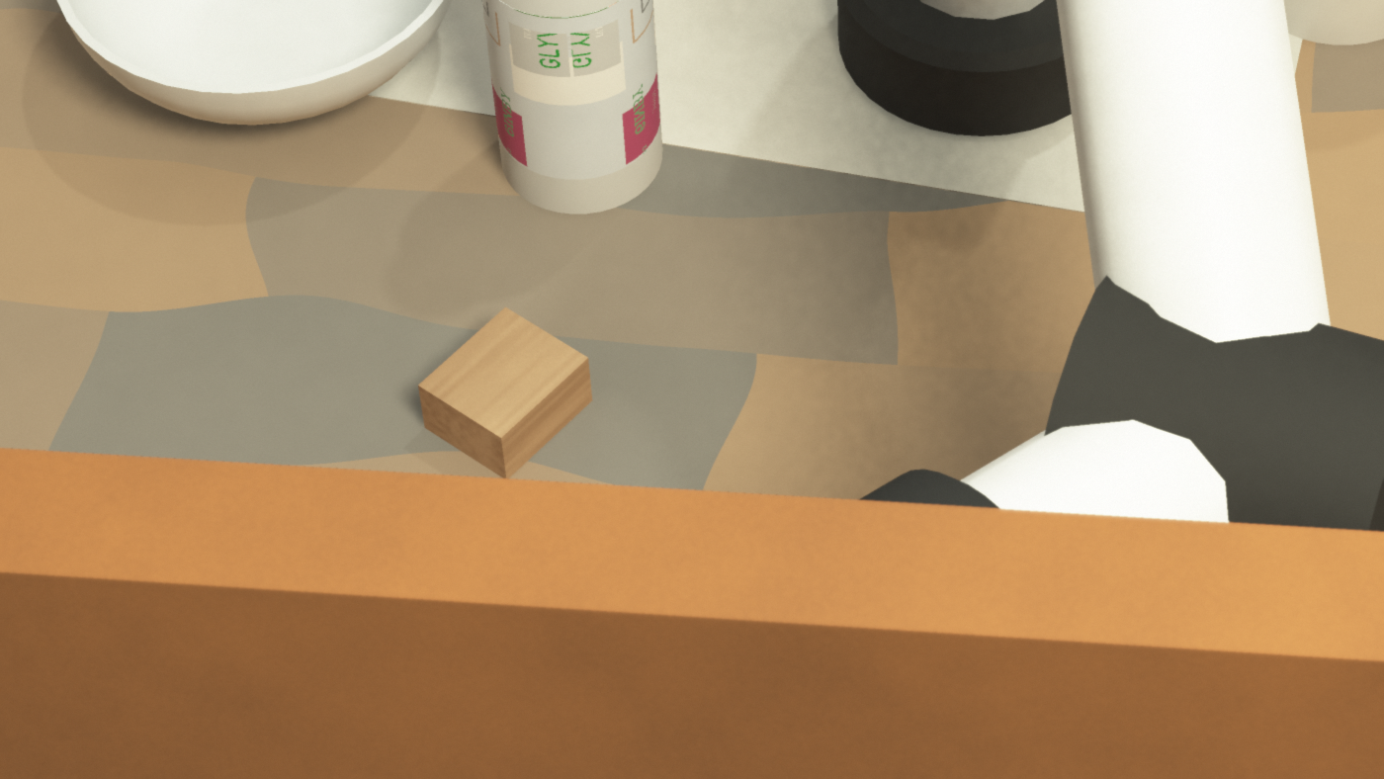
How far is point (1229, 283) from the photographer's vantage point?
75.2 cm

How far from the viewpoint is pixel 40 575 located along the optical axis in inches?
17.21

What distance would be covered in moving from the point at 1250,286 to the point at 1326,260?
26.5cm

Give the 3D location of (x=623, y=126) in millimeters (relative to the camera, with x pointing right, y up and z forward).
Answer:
(-20, 77, 1011)

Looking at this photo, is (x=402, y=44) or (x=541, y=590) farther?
(x=402, y=44)

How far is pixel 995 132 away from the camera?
1040mm

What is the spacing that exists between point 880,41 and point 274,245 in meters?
0.19

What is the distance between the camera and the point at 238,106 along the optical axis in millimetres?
1020

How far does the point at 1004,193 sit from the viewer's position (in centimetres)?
103.1

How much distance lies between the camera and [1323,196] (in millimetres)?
1026

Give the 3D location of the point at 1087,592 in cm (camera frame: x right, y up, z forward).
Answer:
(4.9, -2.5, 42.9)

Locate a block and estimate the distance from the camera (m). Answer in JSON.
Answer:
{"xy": [505, 392], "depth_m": 0.964}

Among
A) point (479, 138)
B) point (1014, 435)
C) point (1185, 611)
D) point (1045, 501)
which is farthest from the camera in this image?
point (479, 138)

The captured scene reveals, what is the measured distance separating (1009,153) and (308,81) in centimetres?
21.1

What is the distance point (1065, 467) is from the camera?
28.97 inches

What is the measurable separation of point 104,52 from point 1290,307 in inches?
16.41

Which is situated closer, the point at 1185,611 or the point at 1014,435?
the point at 1185,611

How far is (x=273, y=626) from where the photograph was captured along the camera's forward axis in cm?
44.0
